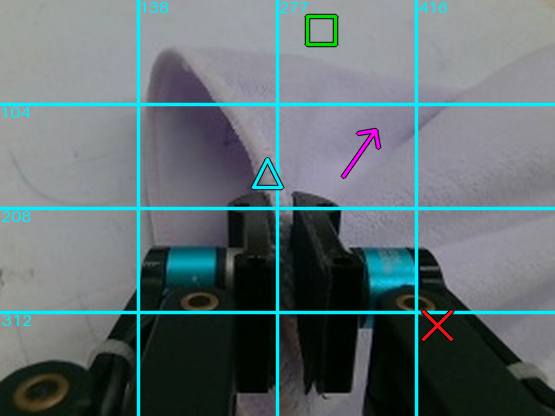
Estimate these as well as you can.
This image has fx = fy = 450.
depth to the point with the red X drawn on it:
0.069 meters.
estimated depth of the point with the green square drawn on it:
0.296 meters.
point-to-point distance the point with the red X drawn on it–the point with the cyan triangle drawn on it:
0.055 meters.
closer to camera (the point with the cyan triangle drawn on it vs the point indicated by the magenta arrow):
The point with the cyan triangle drawn on it.
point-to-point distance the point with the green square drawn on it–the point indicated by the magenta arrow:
0.113 meters.
